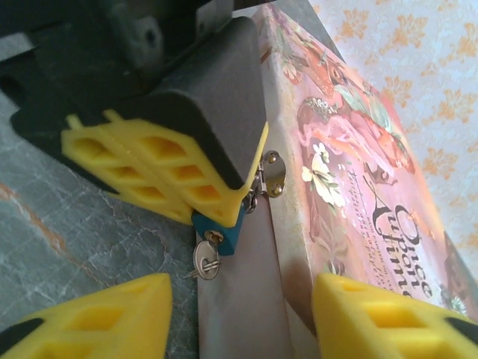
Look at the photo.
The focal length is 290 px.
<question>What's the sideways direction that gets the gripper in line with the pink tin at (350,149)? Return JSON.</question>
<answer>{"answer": "right"}</answer>
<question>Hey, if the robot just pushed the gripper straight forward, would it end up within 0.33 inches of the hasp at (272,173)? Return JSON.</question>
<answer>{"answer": false}</answer>
